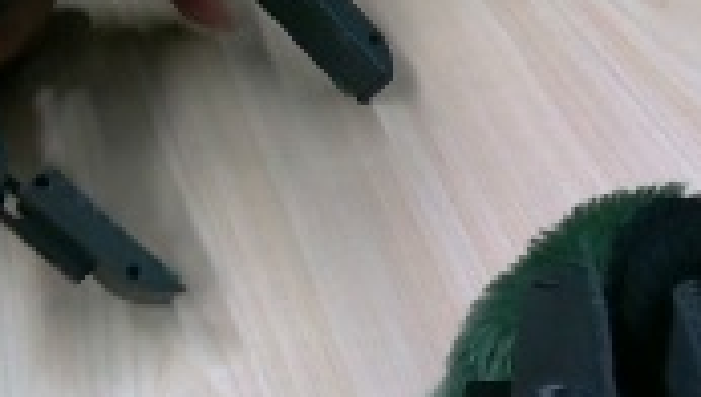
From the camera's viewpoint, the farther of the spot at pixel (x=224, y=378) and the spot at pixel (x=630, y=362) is the spot at pixel (x=224, y=378).
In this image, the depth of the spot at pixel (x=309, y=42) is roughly 26.0 cm.
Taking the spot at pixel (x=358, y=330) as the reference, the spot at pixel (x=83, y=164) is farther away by 6.0 cm.
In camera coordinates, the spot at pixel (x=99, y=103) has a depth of 29.6 cm.
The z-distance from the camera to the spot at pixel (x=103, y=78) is 30.3 cm.
